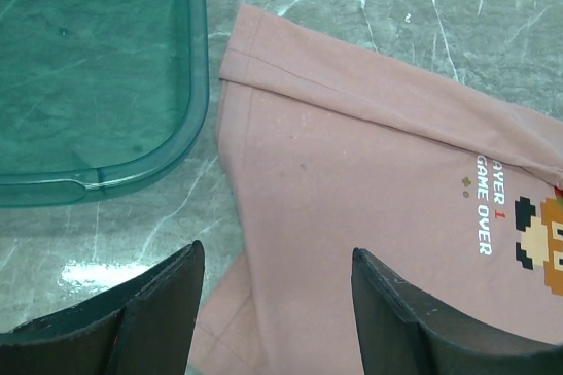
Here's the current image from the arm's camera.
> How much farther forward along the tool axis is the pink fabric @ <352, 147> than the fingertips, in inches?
9.1 in
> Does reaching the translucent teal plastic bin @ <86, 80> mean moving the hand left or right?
left
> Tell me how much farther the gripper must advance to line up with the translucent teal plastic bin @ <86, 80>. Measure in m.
0.241 m
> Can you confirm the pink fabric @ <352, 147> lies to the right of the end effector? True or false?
true
